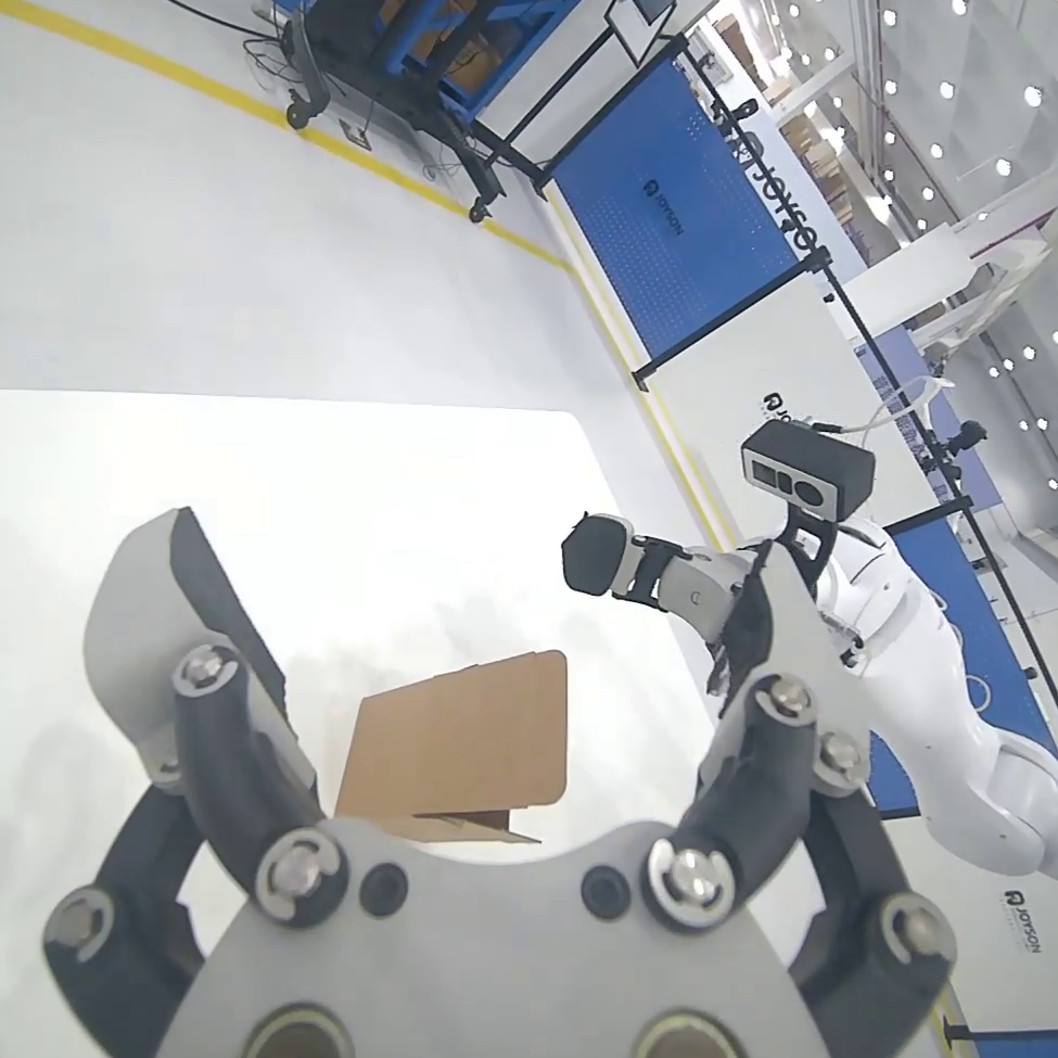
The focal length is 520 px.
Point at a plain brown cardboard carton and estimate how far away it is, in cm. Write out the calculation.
Pixel: (455, 752)
Edge pixels: (450, 673), (450, 840)
Apparent span = 840 - 673 = 167 px
Actual span ≈ 9.1 cm
Distance from the camera = focal length * actual span / apparent span = 520 * 9.1 / 167 = 28.3 cm
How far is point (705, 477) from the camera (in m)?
3.14
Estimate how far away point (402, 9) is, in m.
1.82
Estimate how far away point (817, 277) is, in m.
2.66
